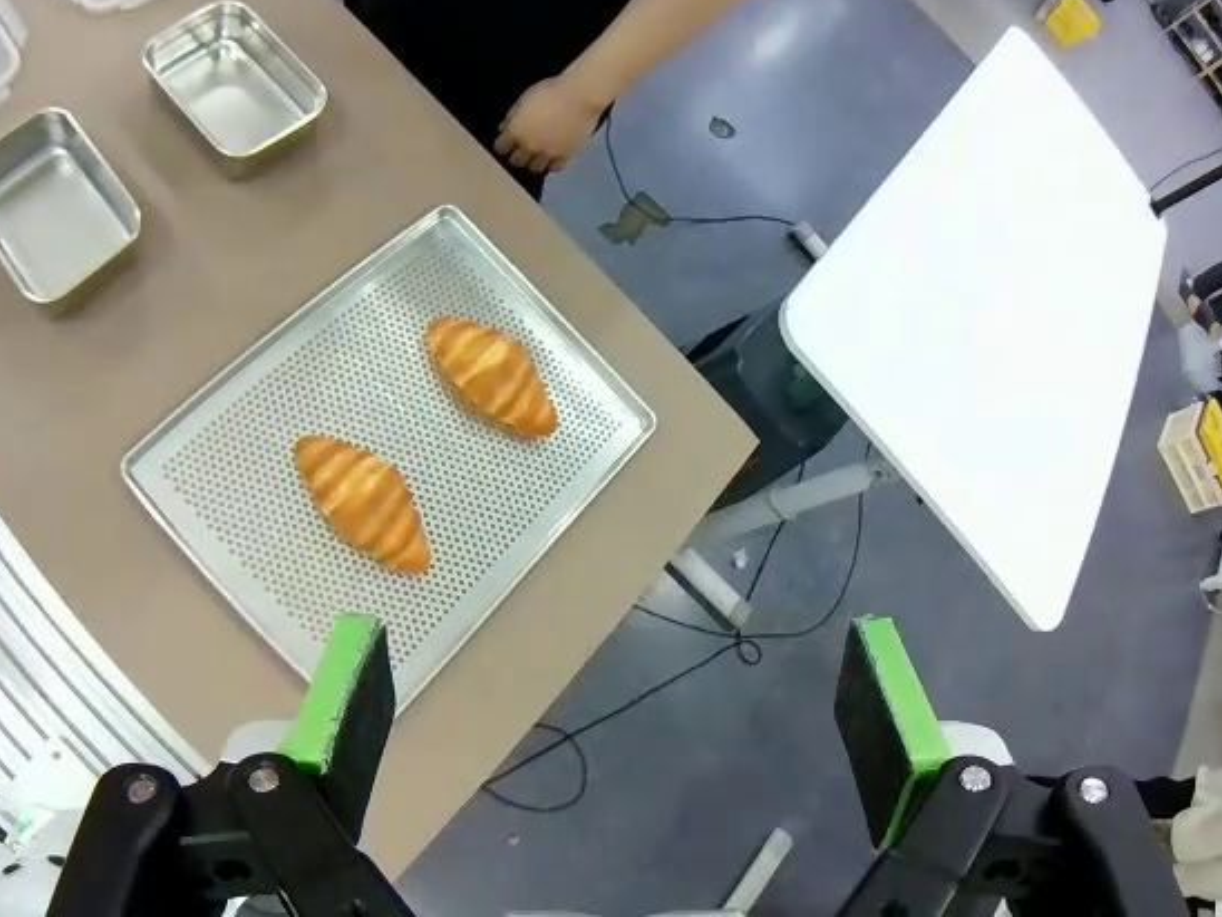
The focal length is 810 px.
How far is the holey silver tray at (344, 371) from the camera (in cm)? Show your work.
Actual size ≈ 31.1 cm
Edges: (273, 332), (516, 584)
Size in the image = √((516 − 273)² + (584 − 332)²) = 350 px
Distance = focal length × actual size ÷ size in the image = 810 × 31.1 ÷ 350 = 72.0 cm
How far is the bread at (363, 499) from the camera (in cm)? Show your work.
Actual size ≈ 12.6 cm
Edges: (331, 439), (404, 574)
Size in the image = √((404 − 331)² + (574 − 439)²) = 153 px
Distance = focal length × actual size ÷ size in the image = 810 × 12.6 ÷ 153 = 66.7 cm
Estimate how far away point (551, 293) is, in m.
0.804
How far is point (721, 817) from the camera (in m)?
1.601
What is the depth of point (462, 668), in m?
0.653
